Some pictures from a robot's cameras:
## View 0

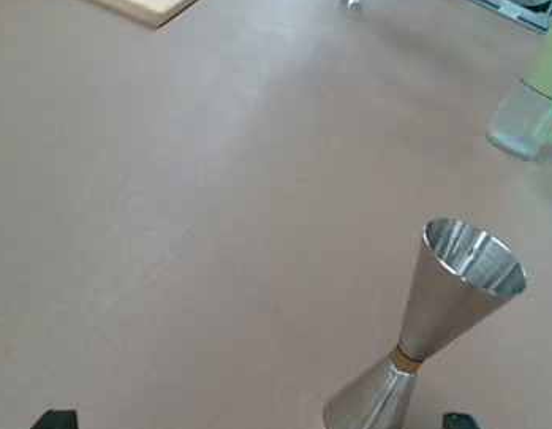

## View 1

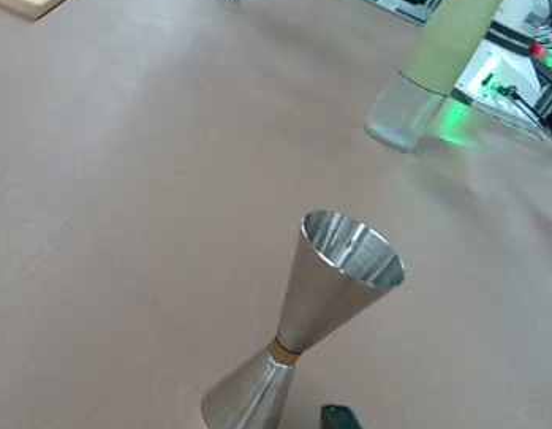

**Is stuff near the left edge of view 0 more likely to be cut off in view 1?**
yes

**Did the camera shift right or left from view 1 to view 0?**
left

